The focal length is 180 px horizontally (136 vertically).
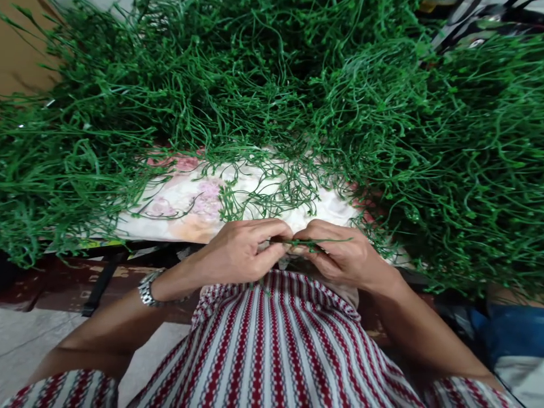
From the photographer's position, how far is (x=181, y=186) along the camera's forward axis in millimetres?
308

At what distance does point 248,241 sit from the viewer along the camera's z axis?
0.159 m

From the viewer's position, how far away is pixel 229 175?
322mm

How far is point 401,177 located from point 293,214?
6.34 inches

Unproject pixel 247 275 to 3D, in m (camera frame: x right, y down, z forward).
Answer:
(-0.022, 0.083, 0.158)

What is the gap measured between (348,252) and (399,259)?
16.3cm

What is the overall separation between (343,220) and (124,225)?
1.142 feet

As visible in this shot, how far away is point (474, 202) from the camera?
217 mm

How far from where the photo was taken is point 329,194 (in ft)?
1.013

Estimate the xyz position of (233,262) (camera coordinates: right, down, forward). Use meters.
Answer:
(-0.034, 0.067, 0.157)

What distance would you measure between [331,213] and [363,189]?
7.8 cm

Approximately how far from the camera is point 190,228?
28.0cm

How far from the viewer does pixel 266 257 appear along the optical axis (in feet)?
0.556

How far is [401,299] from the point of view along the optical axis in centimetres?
18.8

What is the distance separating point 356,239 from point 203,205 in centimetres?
23.4

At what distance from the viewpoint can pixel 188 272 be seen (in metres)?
0.171

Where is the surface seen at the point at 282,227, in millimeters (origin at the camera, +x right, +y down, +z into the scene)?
(11, 30, 177)

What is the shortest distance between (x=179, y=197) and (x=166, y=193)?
24mm
